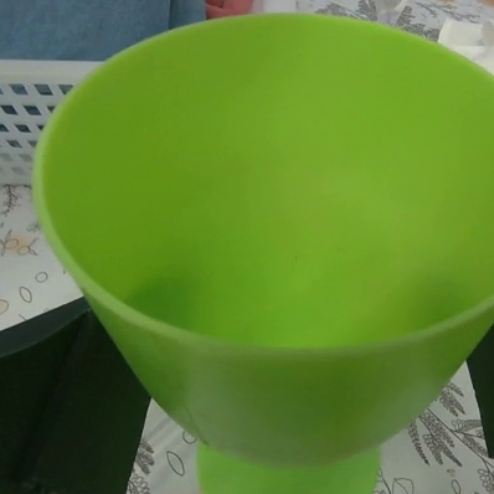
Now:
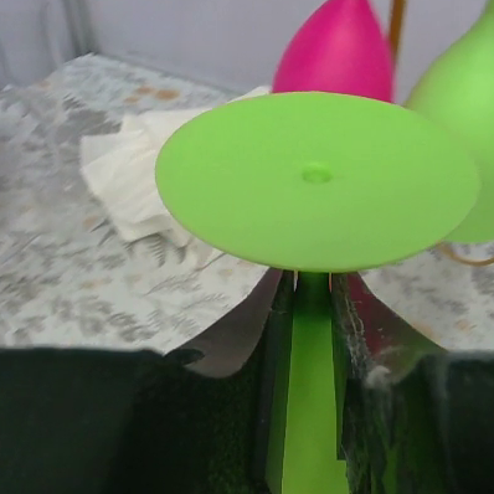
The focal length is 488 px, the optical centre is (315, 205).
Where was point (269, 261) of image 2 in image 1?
moved
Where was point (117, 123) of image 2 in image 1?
[430, 28]
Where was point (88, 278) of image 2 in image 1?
hidden
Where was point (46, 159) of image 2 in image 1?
hidden
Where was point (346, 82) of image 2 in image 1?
out of view
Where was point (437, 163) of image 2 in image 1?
out of view
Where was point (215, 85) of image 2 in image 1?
out of view
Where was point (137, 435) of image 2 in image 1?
on the gripper
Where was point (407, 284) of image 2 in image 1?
out of view
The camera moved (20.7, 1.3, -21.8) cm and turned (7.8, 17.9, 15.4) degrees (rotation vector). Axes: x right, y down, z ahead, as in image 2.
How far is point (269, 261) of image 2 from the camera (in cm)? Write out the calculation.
Match in image 1: it moved, so can't triangulate
Estimated depth ~ 9.0 cm
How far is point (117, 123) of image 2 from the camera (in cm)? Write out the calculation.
Match in image 1: (430, 28)
Lens distortion: small
With the camera's turn undone = (430, 28) rotated by (-7.8, -17.9, -15.4) degrees = (236, 98)
Shift in x = 236 - 117 = 119 px
Pixels from centre = 236 - 315 = -79 px
Depth = (focal length * move right - pixels from centre * move ahead) / shift = (488 * 20.7 - (-79) * (-21.8)) / 119 = (10101.6 - 1722.2) / 119 = 8379.4 / 119 = 70.4 cm
